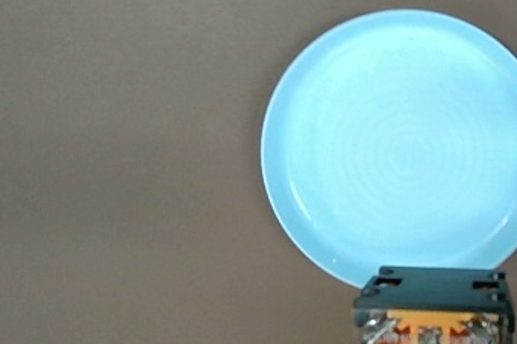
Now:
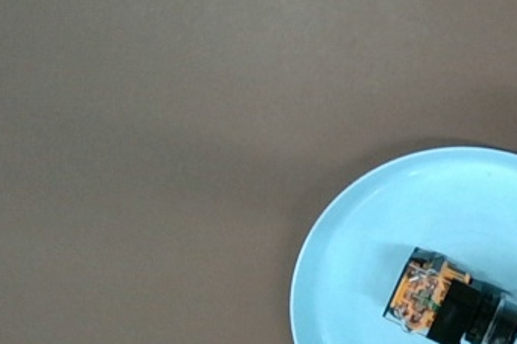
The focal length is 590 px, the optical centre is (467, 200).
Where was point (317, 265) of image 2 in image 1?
[279, 138]
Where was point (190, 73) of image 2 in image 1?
out of view
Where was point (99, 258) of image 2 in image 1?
[80, 165]
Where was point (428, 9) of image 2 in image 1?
out of view
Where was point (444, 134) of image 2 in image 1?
[370, 9]
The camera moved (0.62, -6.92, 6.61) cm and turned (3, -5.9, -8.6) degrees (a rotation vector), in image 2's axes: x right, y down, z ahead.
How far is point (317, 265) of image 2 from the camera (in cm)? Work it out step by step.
Match in image 1: (279, 138)
Lens distortion: small
Corrected for the turn = (279, 138) rotated by (-3, 5.9, 8.6) degrees = (353, 148)
Disparity in y = 148 - 265 = -117 px
Pixels from centre = 148 - 200 = -52 px
Depth = (focal length × move down - pixels from centre × move ahead) / disparity = (590 × (-6.92) - (-52) × 6.61) / (-117) = (-4082.8 - (-343.72)) / (-117) = -3739.08 / (-117) = 32.0 cm
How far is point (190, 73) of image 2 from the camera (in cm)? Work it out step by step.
Match in image 1: out of view, so can't triangulate
Estimated depth ≈ 30.4 cm
